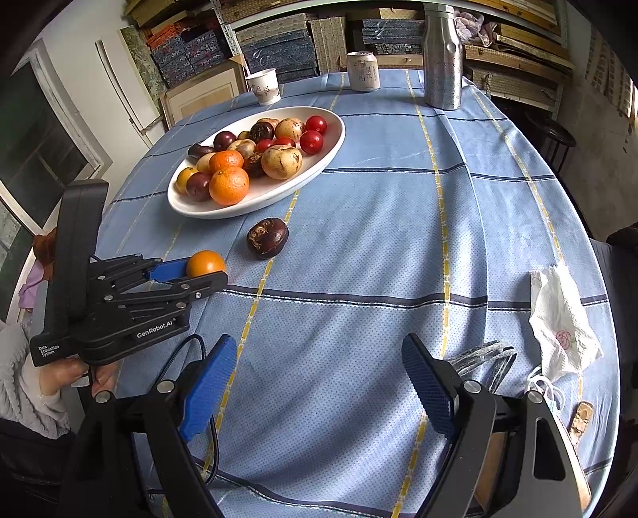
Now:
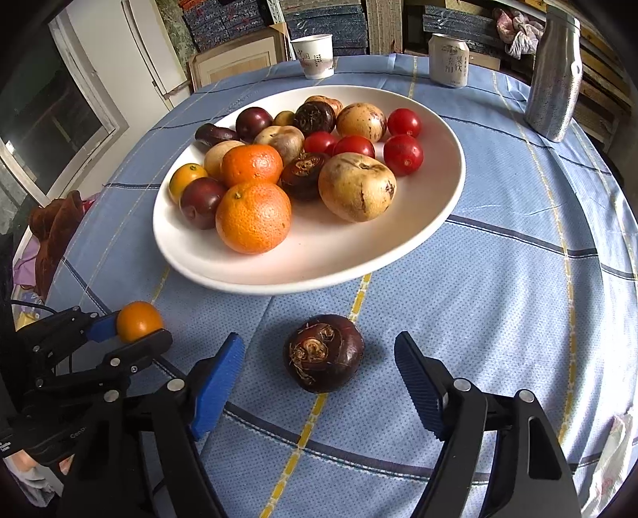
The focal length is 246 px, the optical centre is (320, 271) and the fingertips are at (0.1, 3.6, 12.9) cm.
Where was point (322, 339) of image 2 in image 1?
[264, 226]
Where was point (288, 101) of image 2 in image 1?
[247, 124]
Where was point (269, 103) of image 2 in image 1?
[234, 127]
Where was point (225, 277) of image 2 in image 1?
[217, 213]
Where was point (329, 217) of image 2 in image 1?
[270, 181]
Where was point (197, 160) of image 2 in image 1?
[191, 166]
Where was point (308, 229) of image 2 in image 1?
[259, 188]
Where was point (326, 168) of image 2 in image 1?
[264, 154]
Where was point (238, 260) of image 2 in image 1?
[223, 208]
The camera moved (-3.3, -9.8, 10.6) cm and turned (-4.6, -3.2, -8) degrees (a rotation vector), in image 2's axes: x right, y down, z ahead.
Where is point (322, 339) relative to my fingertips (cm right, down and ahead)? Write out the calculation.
In image 1: (264, 226)
Lens distortion: small
Corrected for the turn = (264, 226) rotated by (4.6, 3.2, 8) degrees = (286, 199)
Parallax in y = 199 - 339 = -140 px
Pixels from centre = 199 - 271 = -72 px
Depth = (focal length · move down - pixels from centre · move ahead) / parallax = (246 · (-9.8) - (-72) · 10.6) / (-140) = (-2410.8 - (-763.2)) / (-140) = -1647.6 / (-140) = 11.8 cm
Right of the camera = (x - centre x) · depth / focal length = (322 - 320) · 11.8 / 246 = 0.1 cm
Down from the camera = (y - centre y) · depth / focal length = (339 - 271) · 11.8 / 246 = 3.3 cm
Offset = (right, down, depth) - fingertips = (0.1, 3.3, 11.8) - (0.1, 3.6, 12.9) = (0.0, -0.3, -1.1) cm
Between the fingers? yes
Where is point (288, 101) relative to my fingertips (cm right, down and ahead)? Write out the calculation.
In image 1: (247, 124)
Lens distortion: too large to triangulate
Estimated depth ≈ 23.4 cm
Right of the camera ≈ -3.7 cm
Down from the camera ≈ -19.8 cm
Offset = (right, down, depth) - fingertips = (-3.7, -19.8, 23.4) - (0.1, 3.6, 12.9) = (-3.8, -23.4, 10.5) cm
Between the fingers? no
